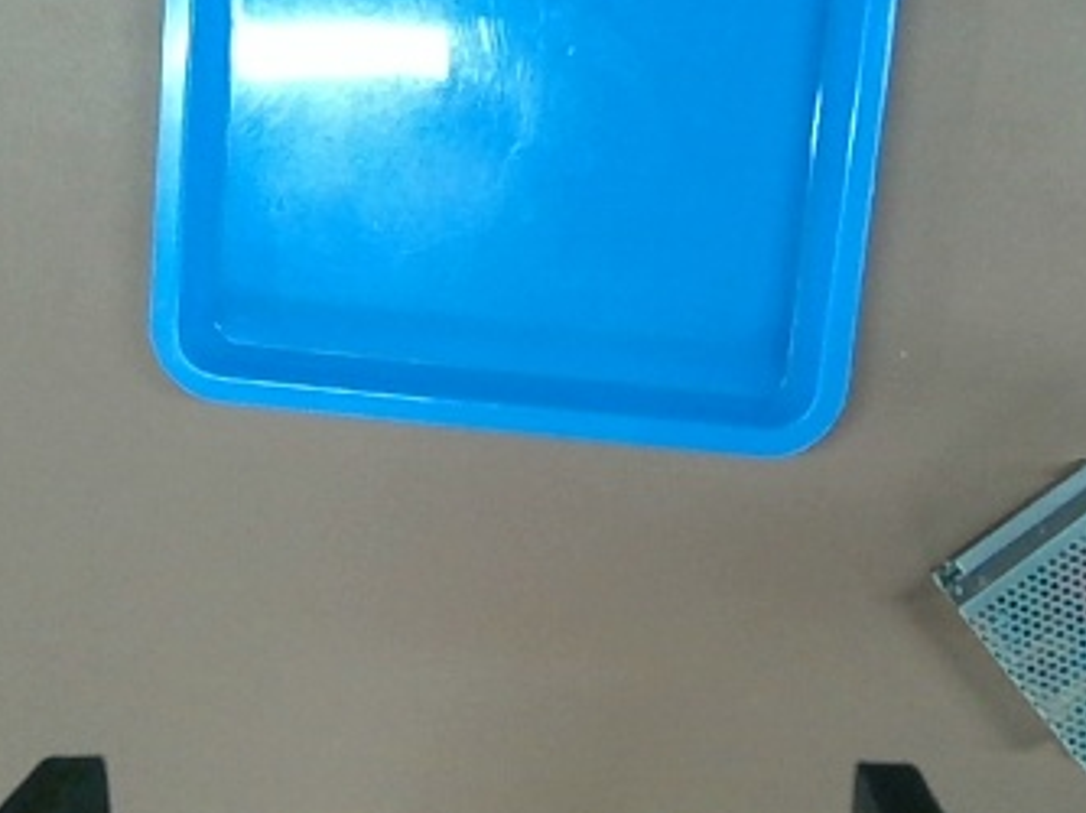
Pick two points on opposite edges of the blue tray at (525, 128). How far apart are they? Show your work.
Physical span ~ 33.1 cm
Opposite edges: (162, 108), (871, 176)
Span in the image = sqrt((871 - 162)**2 + (176 - 108)**2) = 712 px
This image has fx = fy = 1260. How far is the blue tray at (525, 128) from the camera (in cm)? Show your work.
Distance from the camera = focal length * physical span / span in the image = 1260 * 33.1 / 712 = 58.6 cm
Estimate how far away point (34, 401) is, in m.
0.638
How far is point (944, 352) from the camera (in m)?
0.622
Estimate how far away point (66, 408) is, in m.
0.637
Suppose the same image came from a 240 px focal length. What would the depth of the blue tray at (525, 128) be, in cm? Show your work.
Distance from the camera = focal length * physical span / span in the image = 240 * 33.1 / 712 = 11.2 cm
